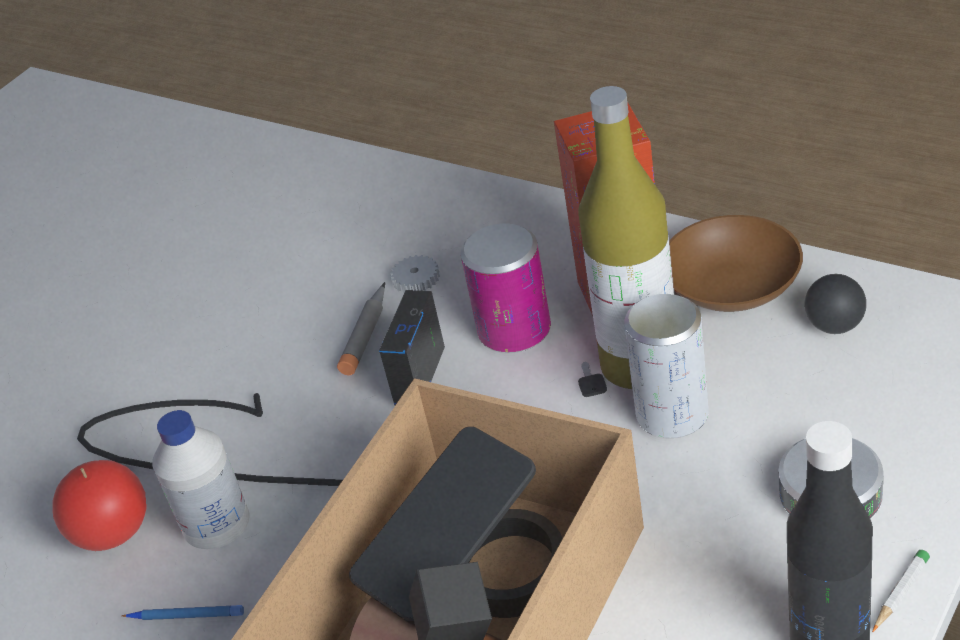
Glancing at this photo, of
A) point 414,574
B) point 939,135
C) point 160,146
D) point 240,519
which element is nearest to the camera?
point 414,574

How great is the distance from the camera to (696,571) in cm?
120.0

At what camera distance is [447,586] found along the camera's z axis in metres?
1.065

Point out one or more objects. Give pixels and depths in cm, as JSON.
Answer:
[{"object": "can", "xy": [667, 365], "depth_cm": 125.0}, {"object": "pencil", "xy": [902, 586], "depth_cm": 114.5}]

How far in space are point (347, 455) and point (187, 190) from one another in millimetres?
519

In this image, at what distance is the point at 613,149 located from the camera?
1.217 metres

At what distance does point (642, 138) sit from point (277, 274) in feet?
1.535

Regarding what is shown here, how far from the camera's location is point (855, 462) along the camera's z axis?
1.214 metres

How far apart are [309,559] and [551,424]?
224 mm

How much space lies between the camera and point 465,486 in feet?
3.786

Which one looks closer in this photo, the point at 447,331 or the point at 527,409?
the point at 527,409

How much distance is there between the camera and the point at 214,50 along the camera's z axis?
3.661 meters

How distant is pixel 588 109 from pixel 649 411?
6.492 feet

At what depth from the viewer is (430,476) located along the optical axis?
1.168m

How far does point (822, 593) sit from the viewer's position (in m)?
1.042

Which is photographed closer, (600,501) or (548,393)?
(600,501)

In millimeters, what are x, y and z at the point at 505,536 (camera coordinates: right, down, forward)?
(22, 186, 1255)

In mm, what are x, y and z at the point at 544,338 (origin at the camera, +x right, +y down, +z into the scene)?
(63, 18, 1436)
